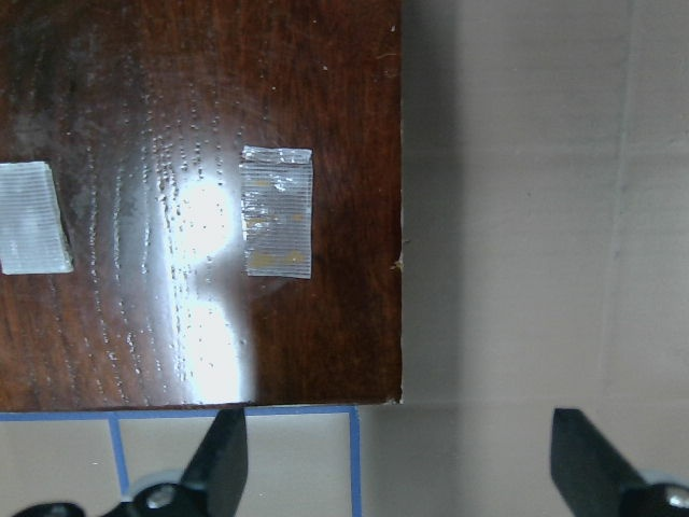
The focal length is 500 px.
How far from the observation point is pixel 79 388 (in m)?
0.26

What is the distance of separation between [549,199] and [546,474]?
0.29 m

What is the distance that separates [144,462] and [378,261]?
16.28 inches

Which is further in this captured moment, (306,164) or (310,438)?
(310,438)

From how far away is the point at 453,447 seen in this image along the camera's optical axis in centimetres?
51.8

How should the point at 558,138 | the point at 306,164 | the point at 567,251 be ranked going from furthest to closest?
the point at 567,251 → the point at 558,138 → the point at 306,164

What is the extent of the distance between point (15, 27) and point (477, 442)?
0.50 m

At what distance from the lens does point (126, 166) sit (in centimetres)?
23.1

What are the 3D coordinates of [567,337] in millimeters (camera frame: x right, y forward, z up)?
(206, 484, -77)

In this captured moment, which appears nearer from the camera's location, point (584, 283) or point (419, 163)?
point (419, 163)

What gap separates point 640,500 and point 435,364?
39.1cm

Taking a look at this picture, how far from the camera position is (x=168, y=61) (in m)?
0.22

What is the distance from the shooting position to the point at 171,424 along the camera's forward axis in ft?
1.66

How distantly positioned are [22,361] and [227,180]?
143 millimetres

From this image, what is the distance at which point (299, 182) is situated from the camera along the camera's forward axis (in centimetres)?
23.3

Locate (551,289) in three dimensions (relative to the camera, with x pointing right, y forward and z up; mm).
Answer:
(184, 468, -29)

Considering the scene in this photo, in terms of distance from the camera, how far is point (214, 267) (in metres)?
0.24

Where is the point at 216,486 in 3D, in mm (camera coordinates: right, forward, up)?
(-30, 112, -51)

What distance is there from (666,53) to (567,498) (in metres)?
0.42

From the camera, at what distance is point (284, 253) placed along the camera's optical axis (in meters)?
0.24

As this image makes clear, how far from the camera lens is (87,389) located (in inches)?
10.22

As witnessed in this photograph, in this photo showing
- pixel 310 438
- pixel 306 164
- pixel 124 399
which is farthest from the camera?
pixel 310 438

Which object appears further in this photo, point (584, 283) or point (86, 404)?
point (584, 283)
